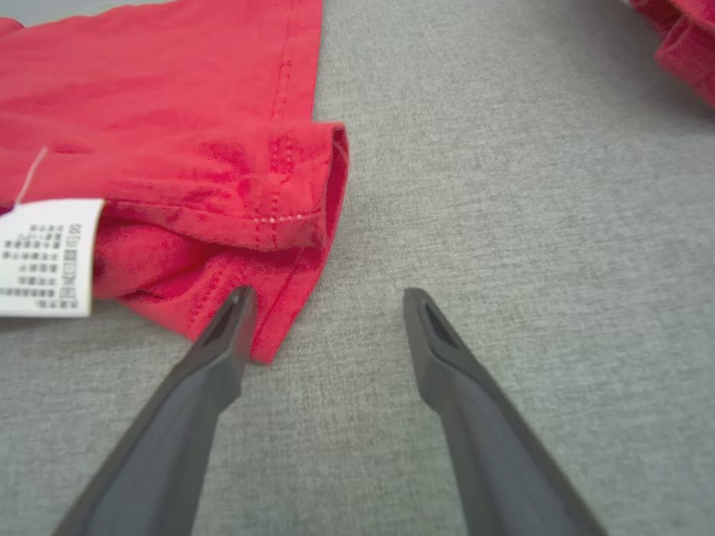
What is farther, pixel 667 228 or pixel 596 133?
pixel 596 133

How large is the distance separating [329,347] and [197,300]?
40 mm

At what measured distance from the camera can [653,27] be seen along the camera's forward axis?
0.607 feet

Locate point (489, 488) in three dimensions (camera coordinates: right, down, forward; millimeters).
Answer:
(21, 36, 63)

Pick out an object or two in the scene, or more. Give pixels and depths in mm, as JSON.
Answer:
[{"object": "hem", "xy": [278, 329], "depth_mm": 105}]

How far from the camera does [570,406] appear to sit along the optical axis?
10.0 centimetres

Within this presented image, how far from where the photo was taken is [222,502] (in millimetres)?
88

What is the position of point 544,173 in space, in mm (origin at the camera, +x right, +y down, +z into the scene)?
(65, -33, 136)

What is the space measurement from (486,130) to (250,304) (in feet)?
0.368

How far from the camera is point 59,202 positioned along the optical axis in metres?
0.087

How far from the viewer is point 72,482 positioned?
0.088m

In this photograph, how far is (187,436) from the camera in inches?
2.48

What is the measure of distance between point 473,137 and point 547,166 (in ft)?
0.091

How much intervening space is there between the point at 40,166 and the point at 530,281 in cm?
14.5

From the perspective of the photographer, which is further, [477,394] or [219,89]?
[219,89]

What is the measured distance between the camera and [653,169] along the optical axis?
13.7cm

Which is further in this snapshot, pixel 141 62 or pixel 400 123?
pixel 141 62

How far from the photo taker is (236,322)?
8.8cm
